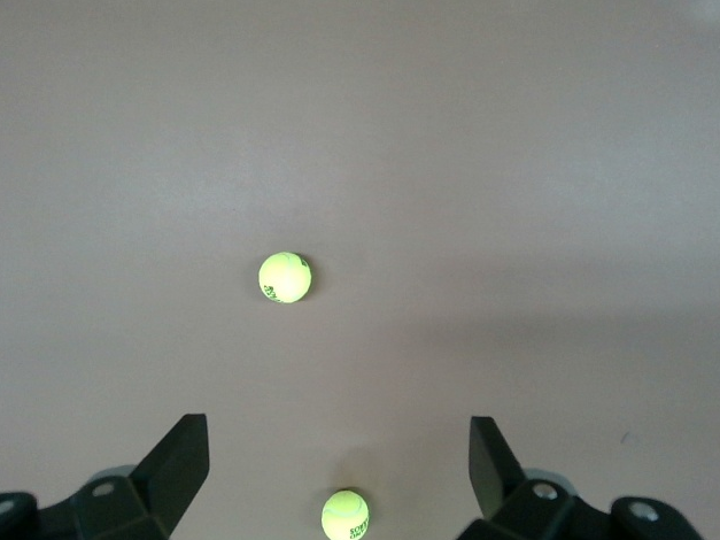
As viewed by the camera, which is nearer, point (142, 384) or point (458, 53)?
point (458, 53)

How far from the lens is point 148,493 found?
0.117 metres

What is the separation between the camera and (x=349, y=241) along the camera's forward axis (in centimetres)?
62.5

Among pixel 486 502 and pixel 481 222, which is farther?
pixel 481 222

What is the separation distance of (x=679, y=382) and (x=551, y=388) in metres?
0.185

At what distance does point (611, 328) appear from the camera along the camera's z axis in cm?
62.7

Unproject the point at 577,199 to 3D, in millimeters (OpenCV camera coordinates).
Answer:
(301, -98, 610)

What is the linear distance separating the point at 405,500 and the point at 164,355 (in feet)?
1.374

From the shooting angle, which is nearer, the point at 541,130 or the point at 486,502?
the point at 486,502

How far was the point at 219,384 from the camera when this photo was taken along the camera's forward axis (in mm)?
653

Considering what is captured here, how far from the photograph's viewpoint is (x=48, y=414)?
66.4cm

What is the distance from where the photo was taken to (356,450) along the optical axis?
65.8 cm

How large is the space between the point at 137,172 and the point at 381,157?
0.342m

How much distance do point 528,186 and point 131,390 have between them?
0.643 m

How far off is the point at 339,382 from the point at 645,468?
0.474 m

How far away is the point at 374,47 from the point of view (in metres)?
0.597

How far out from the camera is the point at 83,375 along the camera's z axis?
25.85 inches

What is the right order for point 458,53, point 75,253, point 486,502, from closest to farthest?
point 486,502, point 458,53, point 75,253

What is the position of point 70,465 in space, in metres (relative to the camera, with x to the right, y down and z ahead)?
(-0.438, 0.297, 0.672)

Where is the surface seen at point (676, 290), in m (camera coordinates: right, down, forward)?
(0.450, 0.028, 0.619)

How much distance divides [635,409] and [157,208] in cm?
74.7

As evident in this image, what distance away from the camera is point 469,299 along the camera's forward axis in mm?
629

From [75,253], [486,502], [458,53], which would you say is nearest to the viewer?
[486,502]
